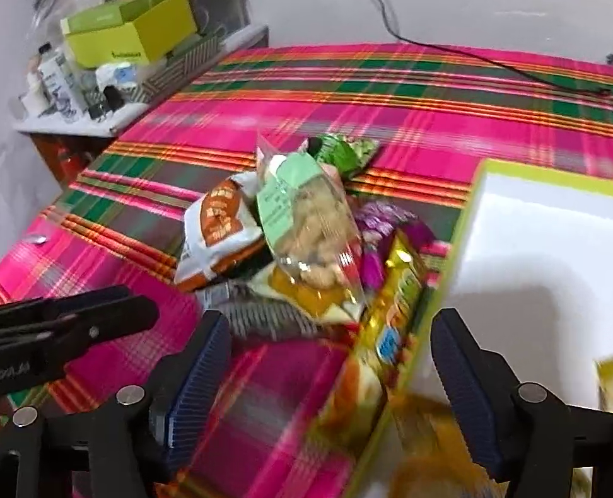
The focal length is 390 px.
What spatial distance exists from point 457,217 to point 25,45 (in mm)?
1318

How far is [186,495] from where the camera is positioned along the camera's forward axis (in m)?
0.179

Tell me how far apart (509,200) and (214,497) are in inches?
10.79

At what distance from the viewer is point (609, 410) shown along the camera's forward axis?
12.8cm

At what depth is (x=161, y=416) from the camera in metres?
0.072

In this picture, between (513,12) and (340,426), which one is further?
(513,12)

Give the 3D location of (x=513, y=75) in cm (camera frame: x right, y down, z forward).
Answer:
(25.7, -21.3, 39.8)

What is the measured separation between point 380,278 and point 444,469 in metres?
0.120

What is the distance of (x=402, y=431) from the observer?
14.4cm

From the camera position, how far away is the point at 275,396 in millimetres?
212

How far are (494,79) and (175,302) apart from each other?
16.74 inches

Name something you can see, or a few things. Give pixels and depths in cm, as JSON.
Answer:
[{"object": "lime-rimmed white box", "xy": [570, 253], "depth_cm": 21.5}]

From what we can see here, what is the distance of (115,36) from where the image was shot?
569 millimetres

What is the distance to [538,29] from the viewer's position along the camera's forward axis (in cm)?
53.9

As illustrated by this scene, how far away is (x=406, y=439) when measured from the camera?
140 mm

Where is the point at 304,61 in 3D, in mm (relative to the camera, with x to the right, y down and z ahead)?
(-6, -289, 551)

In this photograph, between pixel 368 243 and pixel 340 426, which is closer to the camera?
pixel 340 426

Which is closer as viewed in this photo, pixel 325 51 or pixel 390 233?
pixel 390 233
